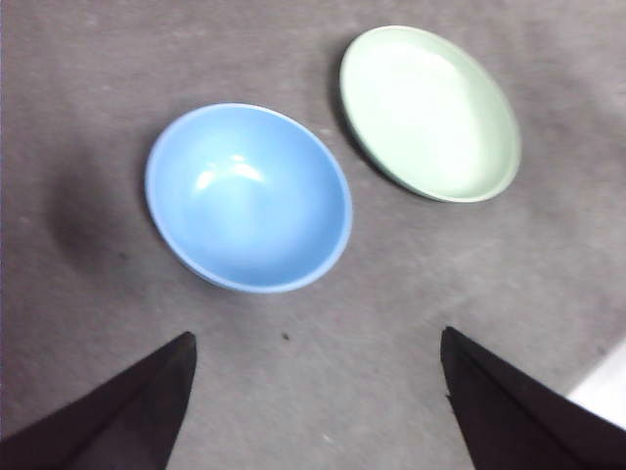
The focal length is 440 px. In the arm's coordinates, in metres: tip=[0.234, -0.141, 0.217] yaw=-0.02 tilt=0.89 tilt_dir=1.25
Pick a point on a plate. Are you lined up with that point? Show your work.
Plate: pixel (430, 112)
Where the gripper would land, going straight down: (220, 415)
Offset right in the image ≈ 0.187 m
Offset up in the image ≈ 0.299 m
Image right, in the arm's axes = (cos(yaw), sin(yaw)) = (cos(-0.02), sin(-0.02)) = (1.000, -0.020)
Image up, in the arm's axes = (-sin(yaw), cos(yaw)) = (0.020, 1.000)
Move = offset right × image right + offset up × image up = 0.187 × (1.000, -0.020) + 0.299 × (0.020, 1.000) = (0.193, 0.295) m
New position = tip + move = (0.234, -0.141) + (0.193, 0.295) = (0.427, 0.154) m
Distance to move = √(0.193² + 0.295²) = 0.353 m
Lined up (within 0.02 m)? 0.353 ≥ 0.02, so no
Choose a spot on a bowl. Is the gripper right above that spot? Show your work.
Bowl: pixel (249, 196)
Where the gripper would land, going straight down: (220, 415)
Offset right in the image ≈ 0.004 m
Offset up in the image ≈ 0.154 m
Image right, in the arm's axes = (cos(yaw), sin(yaw)) = (cos(-0.02), sin(-0.02)) = (1.000, -0.020)
Image up, in the arm's axes = (-sin(yaw), cos(yaw)) = (0.020, 1.000)
Move = offset right × image right + offset up × image up = 0.004 × (1.000, -0.020) + 0.154 × (0.020, 1.000) = (0.007, 0.154) m
New position = tip + move = (0.234, -0.141) + (0.007, 0.154) = (0.241, 0.013) m
Distance to move = √(0.007² + 0.154²) = 0.154 m
Lined up (within 0.02 m)? 0.154 ≥ 0.02, so no
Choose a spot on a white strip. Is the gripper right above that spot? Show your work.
White strip: pixel (602, 387)
Where the gripper would land, going straight down: (220, 415)
Offset right in the image ≈ 0.354 m
Offset up in the image ≈ 0.034 m
Image right, in the arm's axes = (cos(yaw), sin(yaw)) = (cos(-0.02), sin(-0.02)) = (1.000, -0.020)
Image up, in the arm's axes = (-sin(yaw), cos(yaw)) = (0.020, 1.000)
Move = offset right × image right + offset up × image up = 0.354 × (1.000, -0.020) + 0.034 × (0.020, 1.000) = (0.355, 0.027) m
New position = tip + move = (0.234, -0.141) + (0.355, 0.027) = (0.589, -0.114) m
Distance to move = √(0.355² + 0.027²) = 0.356 m
Lined up (within 0.02 m)? 0.356 ≥ 0.02, so no
